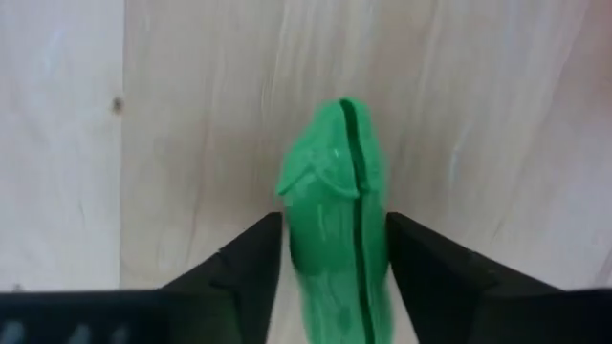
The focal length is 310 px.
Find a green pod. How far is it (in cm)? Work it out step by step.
Pixel: (337, 220)
Opposite edges: (288, 224), (386, 219)
Apparent size = √((386 - 288)² + (224 - 219)²) = 98 px
Actual size ≈ 3.1 cm
Depth = focal length × actual size / apparent size = 310 × 3.1 / 98 = 9.8 cm
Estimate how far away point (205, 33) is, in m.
0.10
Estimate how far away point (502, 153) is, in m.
0.11
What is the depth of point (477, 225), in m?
0.12
